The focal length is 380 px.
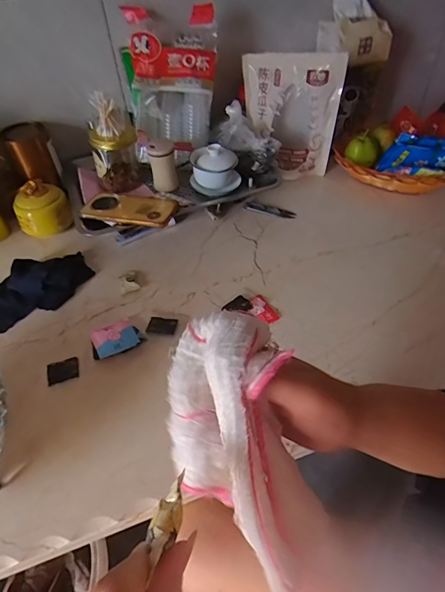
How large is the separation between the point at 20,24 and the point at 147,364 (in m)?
0.614

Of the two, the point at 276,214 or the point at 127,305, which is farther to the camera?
the point at 276,214

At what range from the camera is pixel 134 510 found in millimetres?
409

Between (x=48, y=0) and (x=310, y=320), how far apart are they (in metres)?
0.683

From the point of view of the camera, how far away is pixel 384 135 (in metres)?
0.802

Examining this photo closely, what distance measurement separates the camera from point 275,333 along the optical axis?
55.5 centimetres

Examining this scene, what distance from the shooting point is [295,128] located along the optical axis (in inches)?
31.04

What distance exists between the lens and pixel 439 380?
505mm

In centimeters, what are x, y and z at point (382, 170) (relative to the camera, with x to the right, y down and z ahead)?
(30.6, -24.0, 72.4)

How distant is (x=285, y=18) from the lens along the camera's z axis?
2.731 ft

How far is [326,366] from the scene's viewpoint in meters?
0.526

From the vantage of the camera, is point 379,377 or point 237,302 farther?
point 237,302

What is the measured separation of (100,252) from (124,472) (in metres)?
0.401

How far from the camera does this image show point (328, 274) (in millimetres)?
615

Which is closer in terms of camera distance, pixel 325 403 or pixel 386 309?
pixel 325 403

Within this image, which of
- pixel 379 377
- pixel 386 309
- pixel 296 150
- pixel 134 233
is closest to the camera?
pixel 379 377

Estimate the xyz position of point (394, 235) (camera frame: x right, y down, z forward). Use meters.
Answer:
(0.320, -0.113, 0.705)

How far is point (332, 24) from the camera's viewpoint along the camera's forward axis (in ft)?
2.637

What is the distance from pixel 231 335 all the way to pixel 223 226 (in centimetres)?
54.4

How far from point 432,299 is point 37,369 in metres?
0.595

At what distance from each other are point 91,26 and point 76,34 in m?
0.032

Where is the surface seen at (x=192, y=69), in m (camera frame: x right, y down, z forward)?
(-0.056, -0.427, 0.713)

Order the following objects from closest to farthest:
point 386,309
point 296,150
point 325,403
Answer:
point 325,403 < point 386,309 < point 296,150
